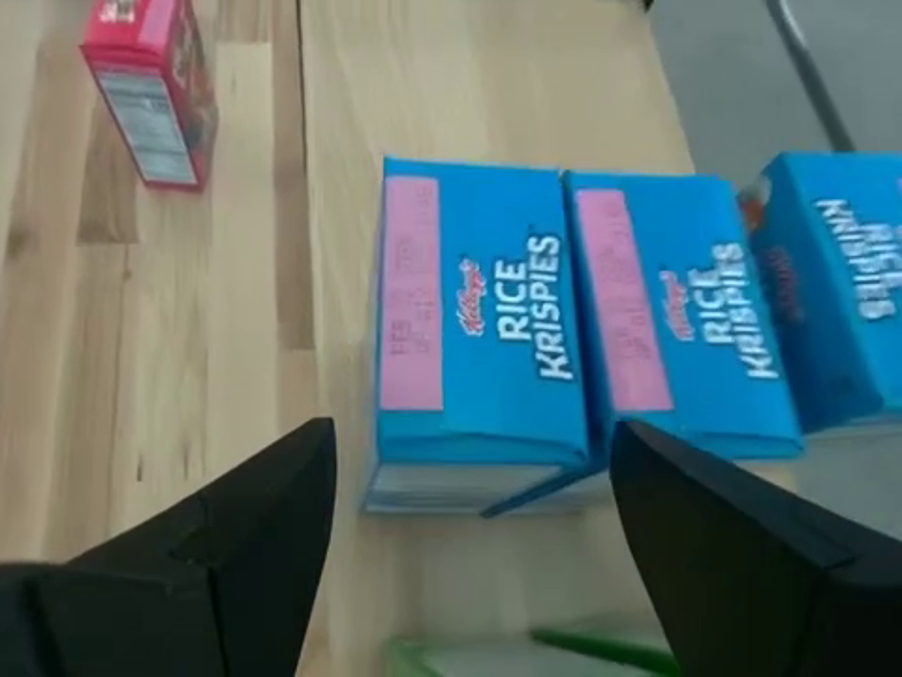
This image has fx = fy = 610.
From the fingertips, how far forward (along the gripper axis) is the blue cereal box at 478,350? I need it in centimetres.
1.8 cm
